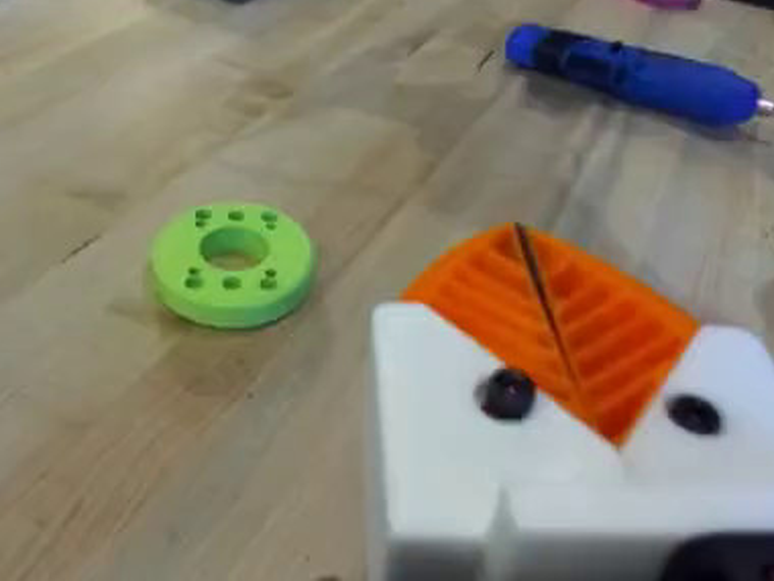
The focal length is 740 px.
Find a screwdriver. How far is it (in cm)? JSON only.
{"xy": [628, 68], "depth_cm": 60.2}
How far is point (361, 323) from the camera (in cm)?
40.0
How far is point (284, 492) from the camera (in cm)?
31.7
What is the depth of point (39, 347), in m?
0.368
